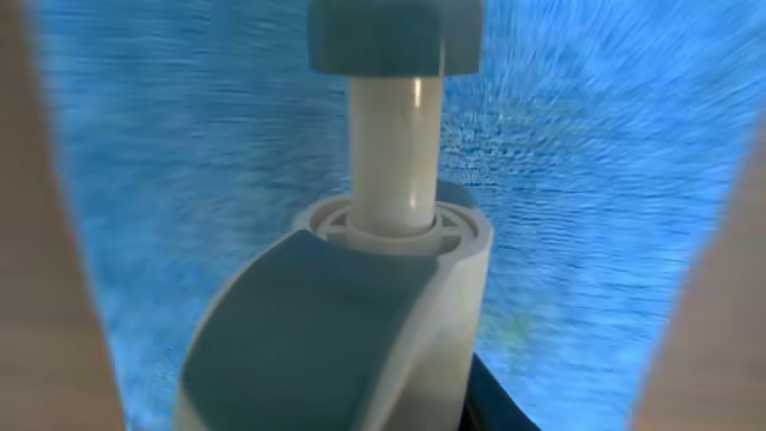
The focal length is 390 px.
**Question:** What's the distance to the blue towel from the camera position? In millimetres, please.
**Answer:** 179 millimeters

